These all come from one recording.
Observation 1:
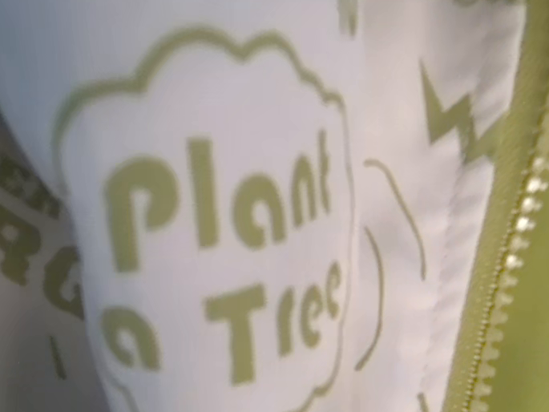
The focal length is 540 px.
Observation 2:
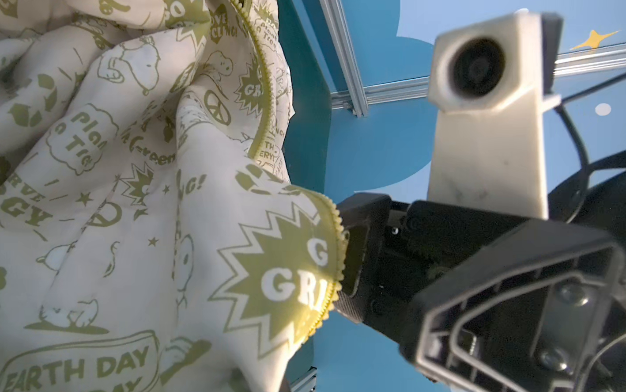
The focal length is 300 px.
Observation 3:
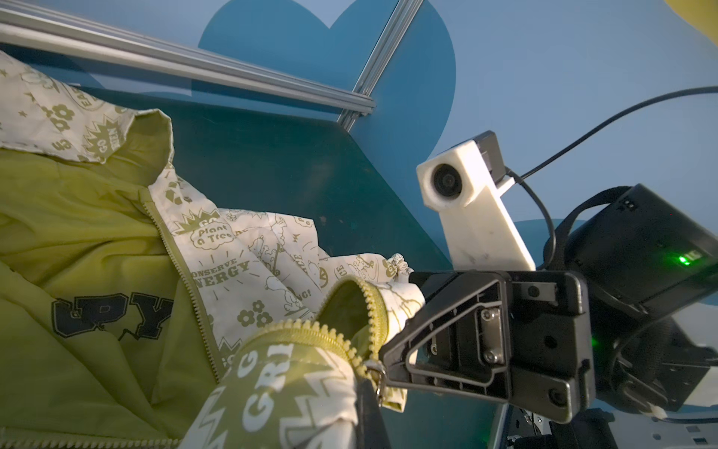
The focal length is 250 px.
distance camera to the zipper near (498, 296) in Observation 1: 9.9 centimeters
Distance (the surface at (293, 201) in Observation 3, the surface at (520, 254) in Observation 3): 35.4 centimeters
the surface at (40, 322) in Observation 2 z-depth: 11.5 centimeters
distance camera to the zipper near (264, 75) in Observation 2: 22.9 centimeters
